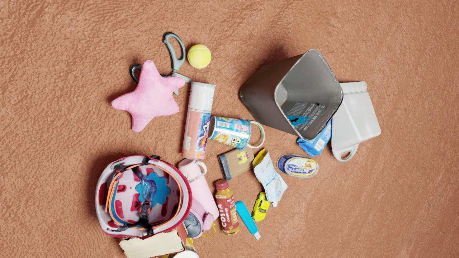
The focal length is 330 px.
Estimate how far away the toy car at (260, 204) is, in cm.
110.7
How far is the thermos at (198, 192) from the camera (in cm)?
96.9
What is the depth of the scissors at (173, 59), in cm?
88.9
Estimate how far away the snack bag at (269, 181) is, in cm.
108.1
